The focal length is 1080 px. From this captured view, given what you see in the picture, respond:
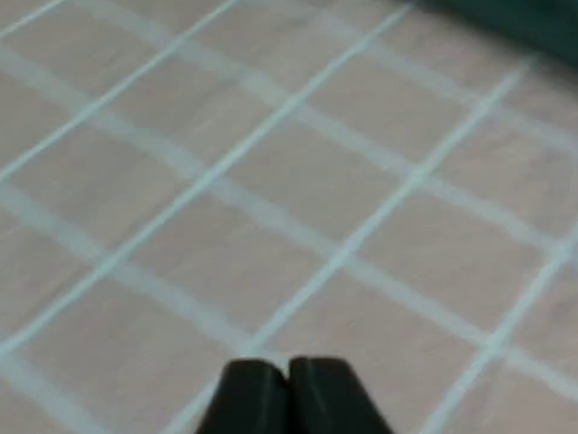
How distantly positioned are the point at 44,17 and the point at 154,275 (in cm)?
11.2

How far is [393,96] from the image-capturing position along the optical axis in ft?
1.075

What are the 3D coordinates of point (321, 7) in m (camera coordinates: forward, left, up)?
(0.355, -0.011, 0.069)

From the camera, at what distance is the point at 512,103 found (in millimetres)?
330

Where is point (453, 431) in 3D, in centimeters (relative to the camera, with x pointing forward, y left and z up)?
(25.4, -3.8, -4.9)

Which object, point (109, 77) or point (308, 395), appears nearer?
point (308, 395)

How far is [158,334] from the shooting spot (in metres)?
0.264

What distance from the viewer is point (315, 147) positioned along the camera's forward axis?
0.310 metres

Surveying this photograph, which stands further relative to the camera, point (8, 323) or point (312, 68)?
point (312, 68)

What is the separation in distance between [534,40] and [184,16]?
0.369ft

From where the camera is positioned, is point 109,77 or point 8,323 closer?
point 8,323

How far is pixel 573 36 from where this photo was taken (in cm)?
34.4

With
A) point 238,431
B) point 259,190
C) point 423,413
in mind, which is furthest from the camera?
point 259,190

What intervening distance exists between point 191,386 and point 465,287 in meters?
0.076

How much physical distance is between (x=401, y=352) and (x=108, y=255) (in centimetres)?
7.8

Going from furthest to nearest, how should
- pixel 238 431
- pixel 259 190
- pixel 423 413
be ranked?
pixel 259 190
pixel 423 413
pixel 238 431

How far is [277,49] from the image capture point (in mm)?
338

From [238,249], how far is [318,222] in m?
0.024

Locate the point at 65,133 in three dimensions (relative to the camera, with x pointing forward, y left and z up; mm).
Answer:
(306, 64, 24)

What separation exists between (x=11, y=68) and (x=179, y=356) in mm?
116

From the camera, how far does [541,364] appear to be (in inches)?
10.53

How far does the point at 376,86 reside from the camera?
1.084ft

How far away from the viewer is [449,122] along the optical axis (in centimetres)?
32.2
